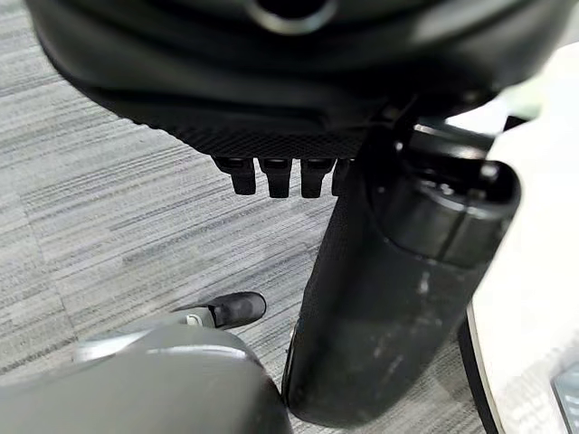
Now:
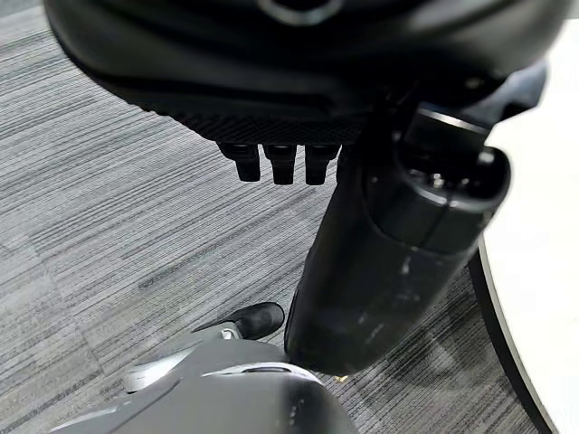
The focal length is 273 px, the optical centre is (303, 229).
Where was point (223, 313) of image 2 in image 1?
[204, 297]
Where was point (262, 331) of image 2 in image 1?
[241, 320]
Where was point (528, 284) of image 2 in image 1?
[508, 307]
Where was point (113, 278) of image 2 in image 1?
[99, 248]
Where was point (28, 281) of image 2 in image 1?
[14, 241]
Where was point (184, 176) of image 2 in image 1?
[182, 155]
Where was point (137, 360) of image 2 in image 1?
[112, 333]
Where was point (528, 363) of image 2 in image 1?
[496, 387]
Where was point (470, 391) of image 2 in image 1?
[443, 407]
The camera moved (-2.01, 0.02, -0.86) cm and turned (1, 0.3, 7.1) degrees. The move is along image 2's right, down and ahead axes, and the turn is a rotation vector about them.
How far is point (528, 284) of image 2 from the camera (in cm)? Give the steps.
Same point in image 1: (508, 307)
Lens distortion: small
Without the rotation = (508, 307) rotated by (-1, -0.3, -7.1) degrees = (515, 286)
Shift in x = 515 - 528 = -13 px
Pixels from centre = 515 - 303 = 212 px
Depth = (focal length * move right - pixels from centre * move ahead) / shift = (273 * (-2.01) - 212 * (-0.86)) / (-13) = (-548.73 - (-182.32)) / (-13) = -366.41 / (-13) = 28.2 cm
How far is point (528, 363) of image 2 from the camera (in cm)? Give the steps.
Same point in image 1: (496, 387)
Lens distortion: small
Without the rotation = (496, 387) rotated by (-1, -0.3, -7.1) degrees = (514, 368)
Shift in x = 514 - 528 = -14 px
Pixels from centre = 514 - 303 = 211 px
Depth = (focal length * move right - pixels from centre * move ahead) / shift = (273 * (-2.01) - 211 * (-0.86)) / (-14) = (-548.73 - (-181.46)) / (-14) = -367.27 / (-14) = 26.2 cm
